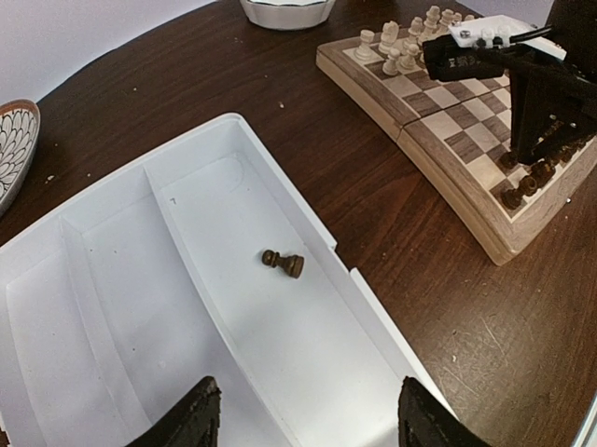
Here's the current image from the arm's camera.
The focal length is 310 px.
the white tray at 140,292 lateral offset from the fingertips - left 12.1 centimeters
forward distance from fingertips along the gripper's pointing direction to the white scalloped bowl at 274,14 - 34.7 centimeters
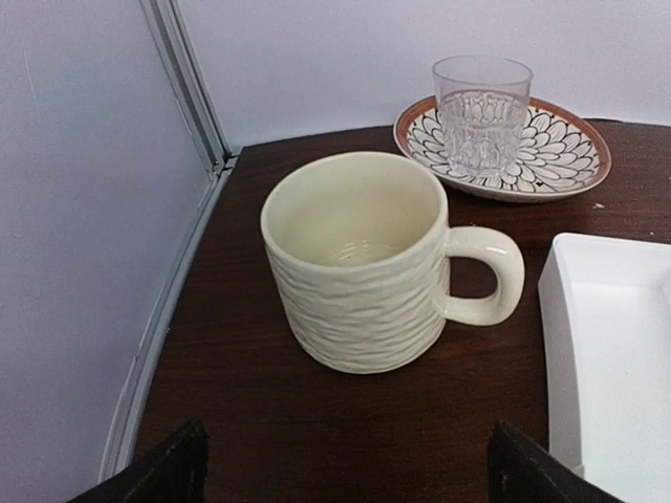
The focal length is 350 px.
the white tray at 604,287 lateral offset from the fingertips - right 17.3 centimeters
forward distance from fingertips along the gripper's pointing direction to the patterned plate at 562,161 - 24.1 centimeters
